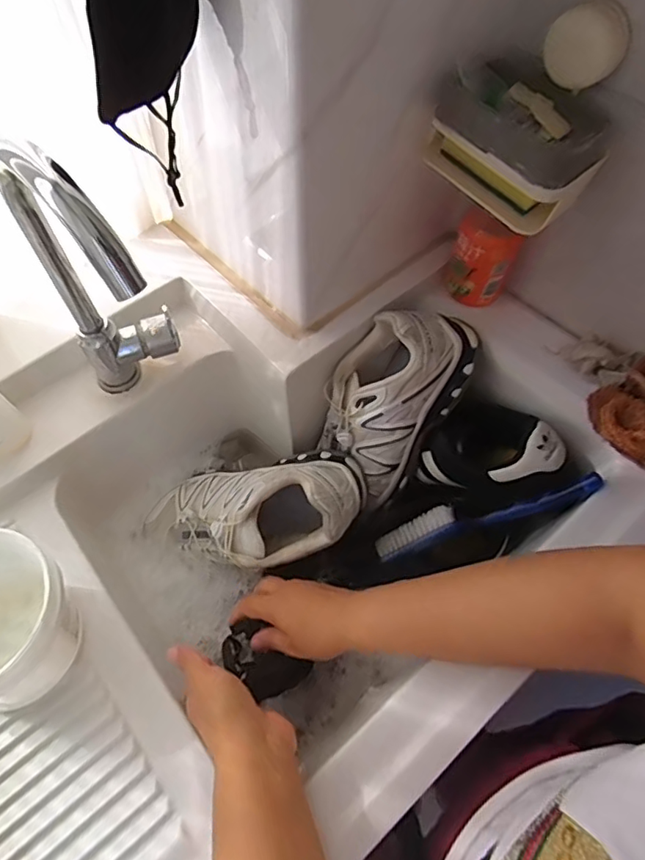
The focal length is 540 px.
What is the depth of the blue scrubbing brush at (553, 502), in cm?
54.1
